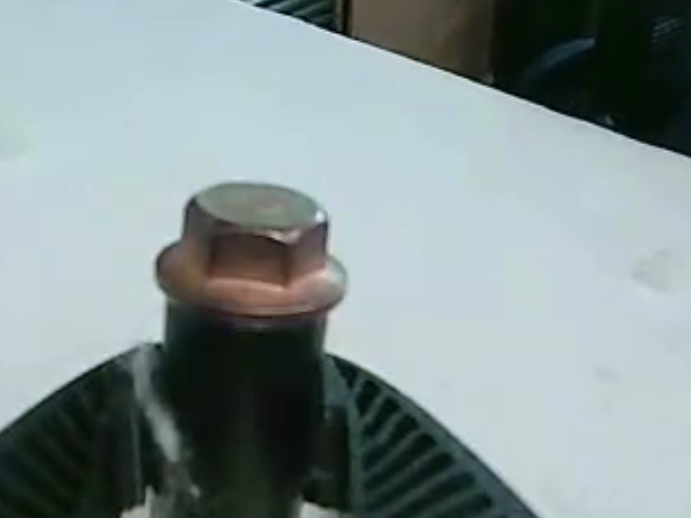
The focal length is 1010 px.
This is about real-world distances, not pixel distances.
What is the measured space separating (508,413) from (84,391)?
199mm

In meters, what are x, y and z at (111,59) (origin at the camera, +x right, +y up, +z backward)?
(-0.109, 0.093, -0.460)

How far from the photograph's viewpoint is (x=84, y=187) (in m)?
0.367

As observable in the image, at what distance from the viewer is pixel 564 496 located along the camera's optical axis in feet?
0.919

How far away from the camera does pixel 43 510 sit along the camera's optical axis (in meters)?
0.100

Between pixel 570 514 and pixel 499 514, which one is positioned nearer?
pixel 499 514

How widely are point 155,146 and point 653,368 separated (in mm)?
202

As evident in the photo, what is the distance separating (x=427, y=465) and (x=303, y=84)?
0.367m

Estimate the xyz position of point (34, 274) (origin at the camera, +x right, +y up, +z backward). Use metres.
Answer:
(-0.101, -0.005, -0.322)

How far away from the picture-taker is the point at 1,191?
1.174 feet

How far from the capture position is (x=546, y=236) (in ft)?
1.250

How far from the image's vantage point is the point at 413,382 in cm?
30.7

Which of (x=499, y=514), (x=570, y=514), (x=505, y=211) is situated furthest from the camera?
(x=505, y=211)

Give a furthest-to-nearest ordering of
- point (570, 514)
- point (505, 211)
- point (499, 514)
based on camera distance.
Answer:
point (505, 211)
point (570, 514)
point (499, 514)

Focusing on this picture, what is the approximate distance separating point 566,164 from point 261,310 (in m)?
0.333

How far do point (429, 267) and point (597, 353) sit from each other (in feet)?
0.204

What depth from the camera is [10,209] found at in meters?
0.349

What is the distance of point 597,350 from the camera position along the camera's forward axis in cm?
33.2

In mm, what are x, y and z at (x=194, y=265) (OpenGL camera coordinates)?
(-18, -1, -118)

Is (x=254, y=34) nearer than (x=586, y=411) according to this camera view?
No

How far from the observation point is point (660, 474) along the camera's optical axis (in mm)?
293

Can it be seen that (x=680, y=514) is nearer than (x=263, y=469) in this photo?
No

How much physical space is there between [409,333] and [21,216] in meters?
0.141
